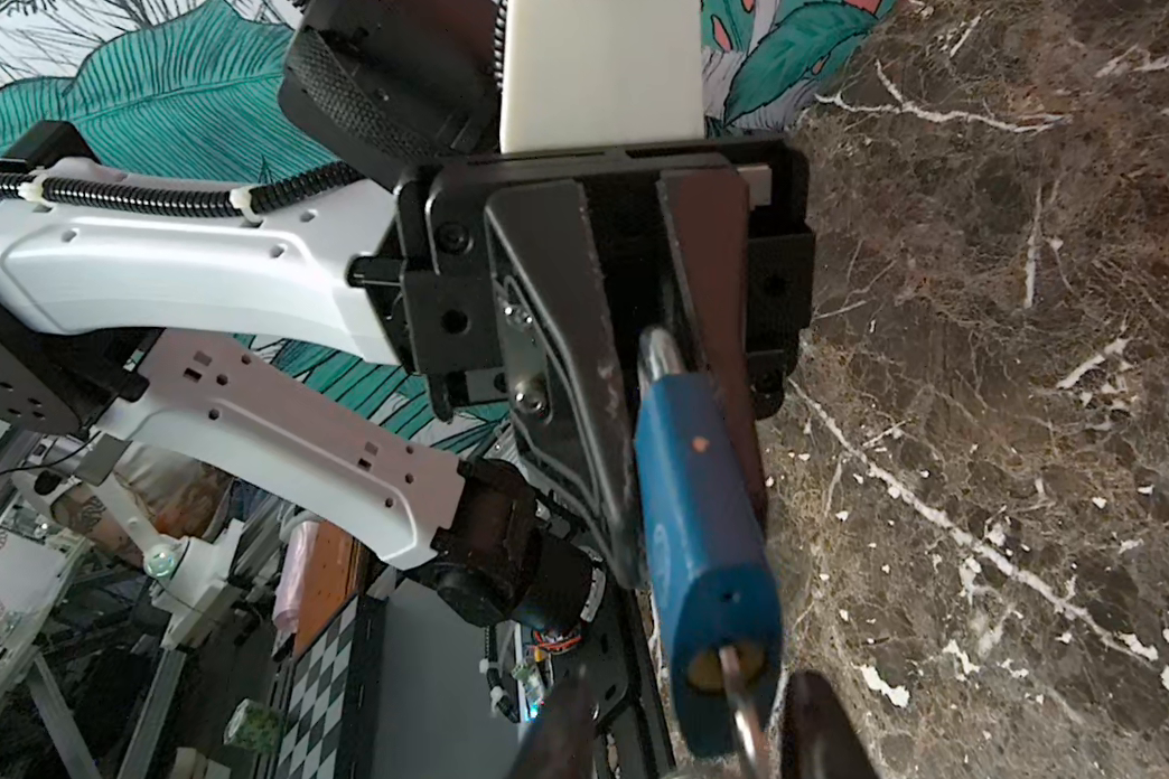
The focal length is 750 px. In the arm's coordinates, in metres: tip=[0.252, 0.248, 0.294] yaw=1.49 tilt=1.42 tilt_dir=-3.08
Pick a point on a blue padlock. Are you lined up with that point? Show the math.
Blue padlock: pixel (713, 585)
Where the gripper would land if lowered straight down: (689, 722)
Gap right in the image ≈ 0.014 m
Gap up in the image ≈ 0.007 m
Image right, in the arm's axes = (cos(yaw), sin(yaw)) = (cos(1.49), sin(1.49)) = (0.081, 0.997)
Image up, in the arm's axes = (-sin(yaw), cos(yaw)) = (-0.997, 0.081)
Move = gap right * image right + gap up * image up = 0.014 * (0.081, 0.997) + 0.007 * (-0.997, 0.081) = (-0.006, 0.015) m
Goal = tip + move = (0.252, 0.248) + (-0.006, 0.015) = (0.246, 0.263) m
Length of the move = sqrt((-0.006)^2 + 0.015^2) = 0.016 m
Lined up (within 0.02 m)? 0.016 < 0.02, so yes
